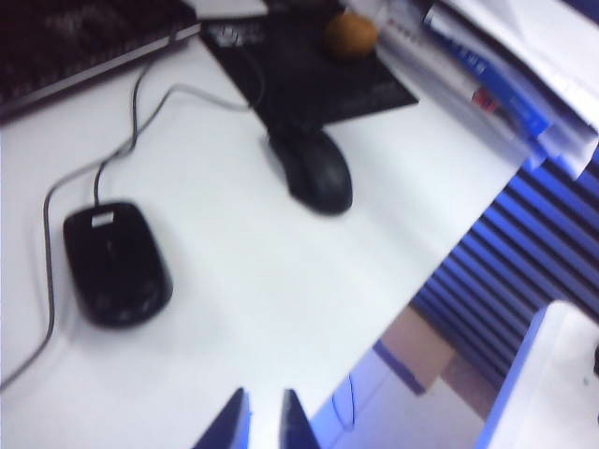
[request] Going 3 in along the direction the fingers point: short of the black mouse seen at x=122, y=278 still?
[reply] yep
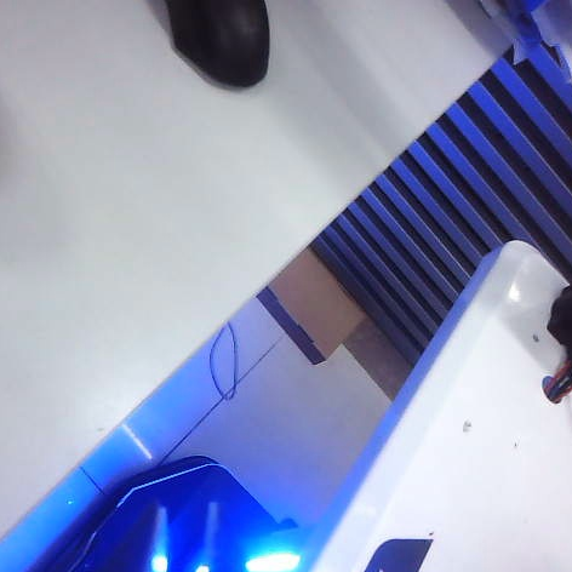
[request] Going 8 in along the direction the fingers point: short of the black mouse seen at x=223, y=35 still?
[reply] yep
